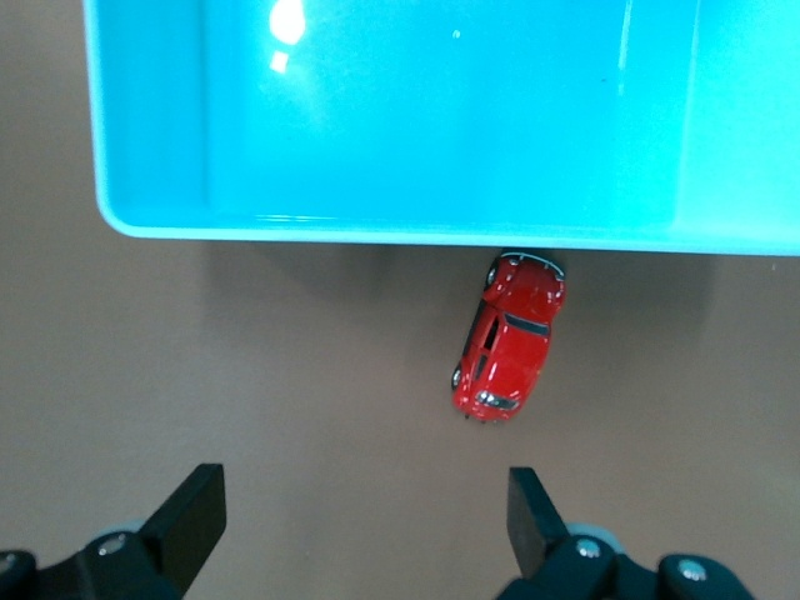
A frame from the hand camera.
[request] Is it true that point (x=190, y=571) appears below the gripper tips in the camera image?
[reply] yes
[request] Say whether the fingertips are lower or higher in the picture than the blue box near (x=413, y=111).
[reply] lower
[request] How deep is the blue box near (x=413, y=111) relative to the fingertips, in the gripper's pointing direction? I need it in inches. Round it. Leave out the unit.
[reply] 5
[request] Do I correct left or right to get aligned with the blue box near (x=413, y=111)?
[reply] right
